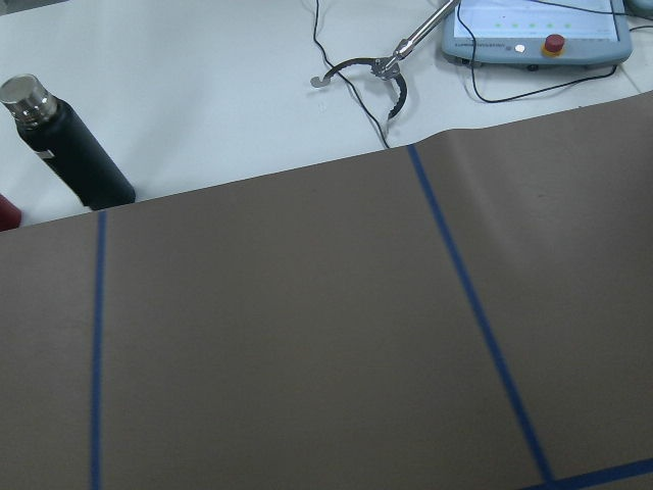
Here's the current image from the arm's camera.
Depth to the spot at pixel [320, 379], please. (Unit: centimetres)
46.5
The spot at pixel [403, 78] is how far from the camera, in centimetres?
77.6
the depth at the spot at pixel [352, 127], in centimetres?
75.0
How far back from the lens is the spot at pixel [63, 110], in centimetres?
59.0
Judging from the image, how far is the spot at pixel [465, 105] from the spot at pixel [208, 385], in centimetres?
57.1
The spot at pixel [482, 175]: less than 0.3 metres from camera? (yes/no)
No
